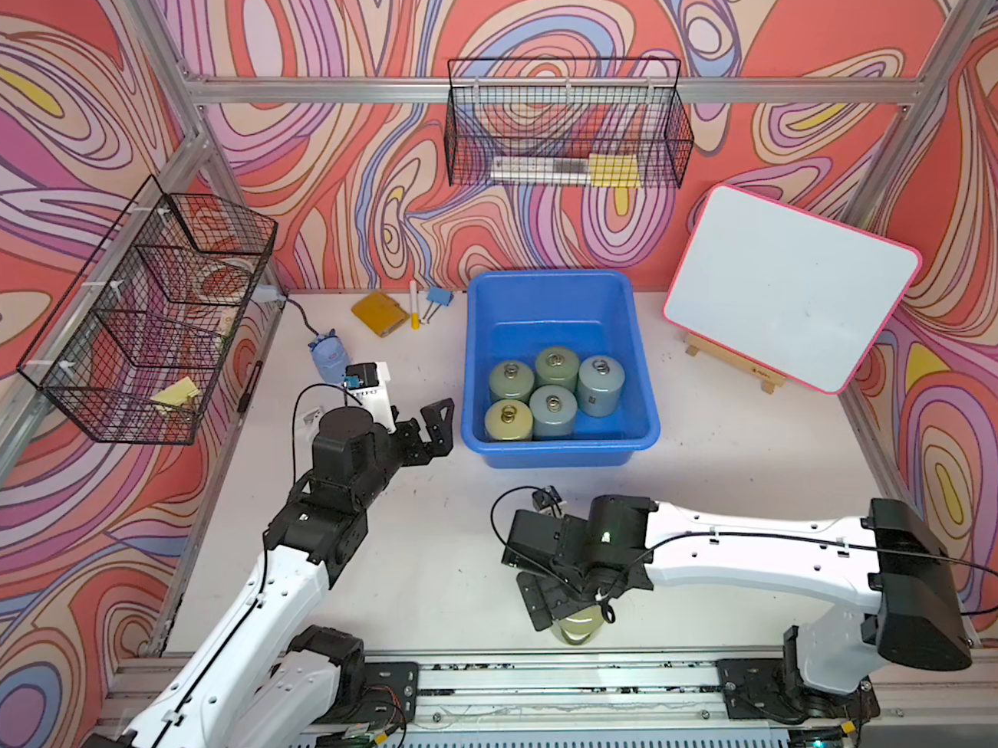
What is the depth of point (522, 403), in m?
0.939
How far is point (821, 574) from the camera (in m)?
0.439
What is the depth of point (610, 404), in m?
0.998
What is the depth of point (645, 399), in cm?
90.6
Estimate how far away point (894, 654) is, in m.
0.443
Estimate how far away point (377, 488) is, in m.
0.650
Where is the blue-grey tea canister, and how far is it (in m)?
(553, 408), 0.927 m
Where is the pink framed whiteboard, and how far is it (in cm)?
(808, 310), 97.0 cm
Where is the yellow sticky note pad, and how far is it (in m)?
(382, 315), 1.175 m
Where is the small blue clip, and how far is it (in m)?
(437, 296), 1.214 m
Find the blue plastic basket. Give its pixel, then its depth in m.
(510, 316), 1.148 m
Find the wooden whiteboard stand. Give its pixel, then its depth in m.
(695, 345), 1.080 m
